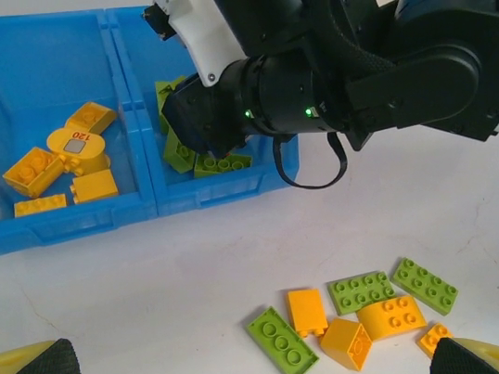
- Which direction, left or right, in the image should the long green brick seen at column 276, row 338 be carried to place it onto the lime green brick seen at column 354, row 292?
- Right
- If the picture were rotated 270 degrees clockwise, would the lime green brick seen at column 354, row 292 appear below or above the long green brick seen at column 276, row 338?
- Above
